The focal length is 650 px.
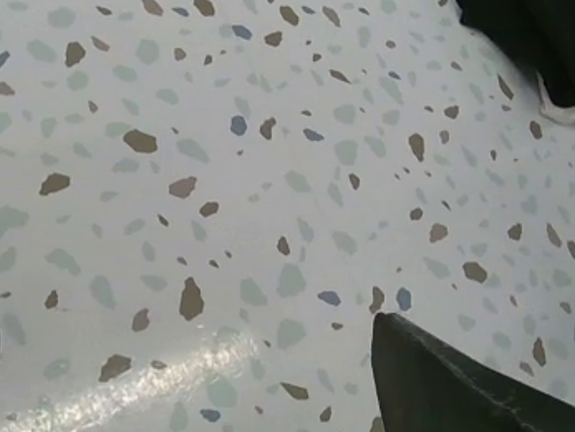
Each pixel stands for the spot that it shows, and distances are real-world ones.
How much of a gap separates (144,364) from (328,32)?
301 millimetres

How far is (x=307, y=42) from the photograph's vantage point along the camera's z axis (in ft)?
1.61

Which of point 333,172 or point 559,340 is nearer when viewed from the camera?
point 333,172

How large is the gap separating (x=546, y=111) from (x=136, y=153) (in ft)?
1.25

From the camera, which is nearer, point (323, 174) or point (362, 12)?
point (323, 174)

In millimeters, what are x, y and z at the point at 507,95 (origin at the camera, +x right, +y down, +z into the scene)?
(189, -105, 582)

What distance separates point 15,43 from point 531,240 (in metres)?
0.40

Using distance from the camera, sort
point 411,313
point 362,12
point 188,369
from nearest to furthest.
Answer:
1. point 188,369
2. point 411,313
3. point 362,12

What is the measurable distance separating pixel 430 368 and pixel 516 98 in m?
0.52

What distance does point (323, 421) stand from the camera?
14.53 inches

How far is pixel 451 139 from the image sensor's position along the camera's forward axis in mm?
522

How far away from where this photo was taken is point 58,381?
0.31 m

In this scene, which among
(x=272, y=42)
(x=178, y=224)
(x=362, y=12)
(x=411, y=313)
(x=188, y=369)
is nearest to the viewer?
(x=188, y=369)

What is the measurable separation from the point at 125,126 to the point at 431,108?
25.6 cm

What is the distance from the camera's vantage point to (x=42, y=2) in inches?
15.56

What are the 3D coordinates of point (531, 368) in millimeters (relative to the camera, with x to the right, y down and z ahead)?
(166, 104, 460)

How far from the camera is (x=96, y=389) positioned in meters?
0.32

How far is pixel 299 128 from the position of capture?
45.2 cm

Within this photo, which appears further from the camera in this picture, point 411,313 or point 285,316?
point 411,313

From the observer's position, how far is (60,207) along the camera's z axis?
1.133 ft

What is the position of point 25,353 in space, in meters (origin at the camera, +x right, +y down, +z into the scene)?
(-0.129, 0.068, 0.306)

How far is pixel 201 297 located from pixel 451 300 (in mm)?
182

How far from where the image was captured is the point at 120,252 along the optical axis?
0.35m
